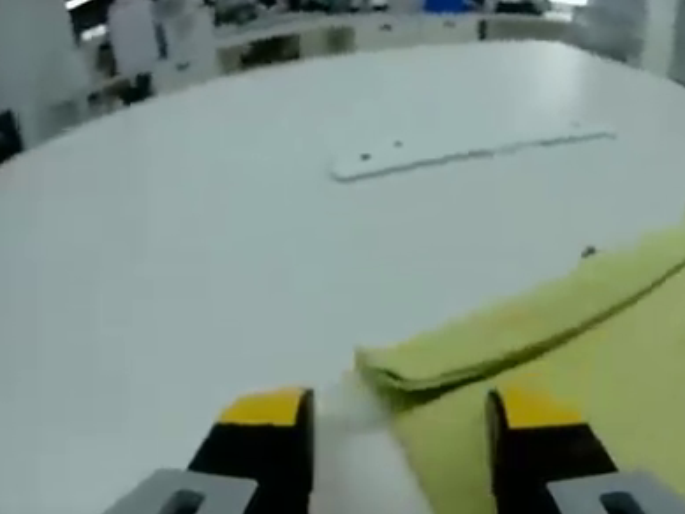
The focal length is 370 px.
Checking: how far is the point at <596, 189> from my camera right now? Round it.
Roughly 9 inches
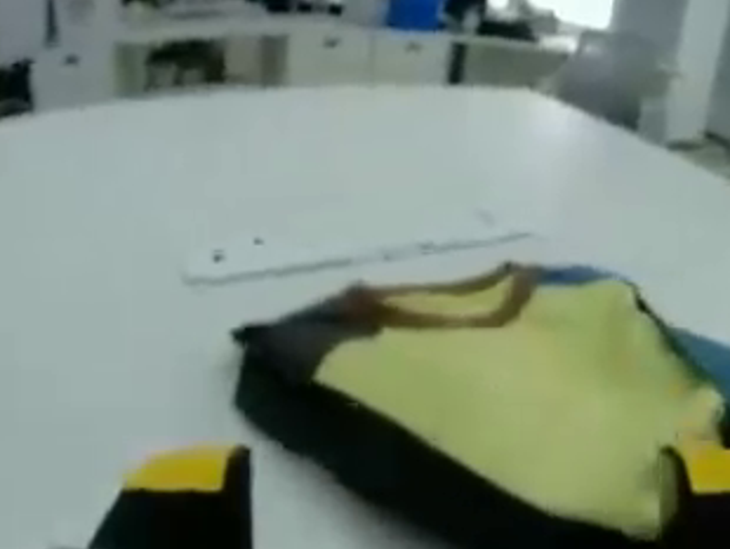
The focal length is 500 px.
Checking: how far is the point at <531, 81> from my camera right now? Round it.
Roughly 112 inches
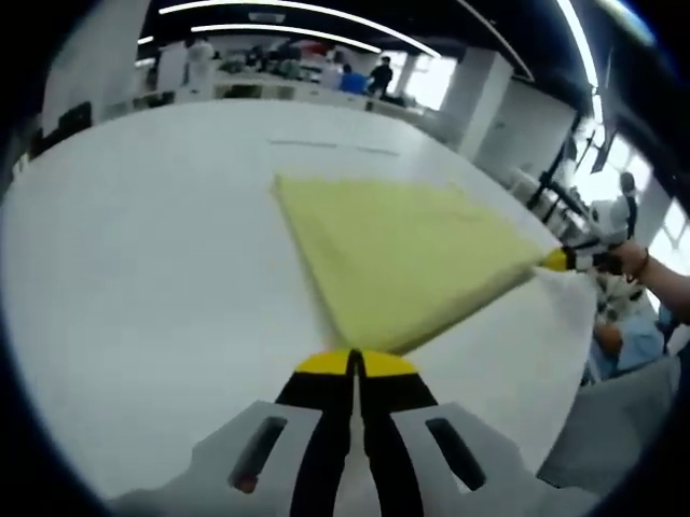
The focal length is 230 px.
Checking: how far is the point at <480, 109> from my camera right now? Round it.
Roughly 120 inches
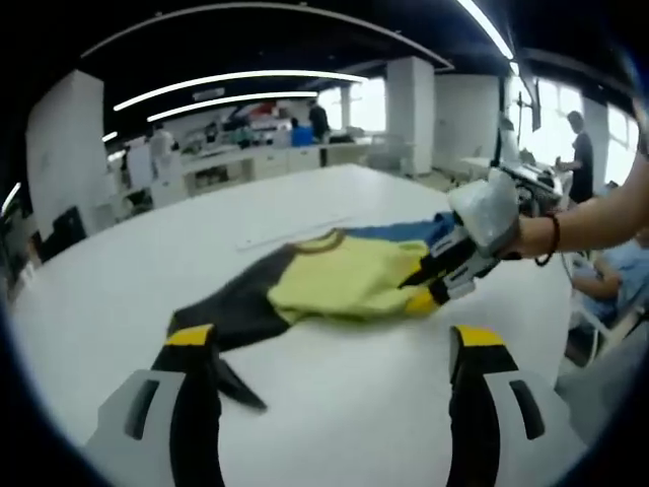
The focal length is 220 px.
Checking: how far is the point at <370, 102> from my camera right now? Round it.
Roughly 174 inches
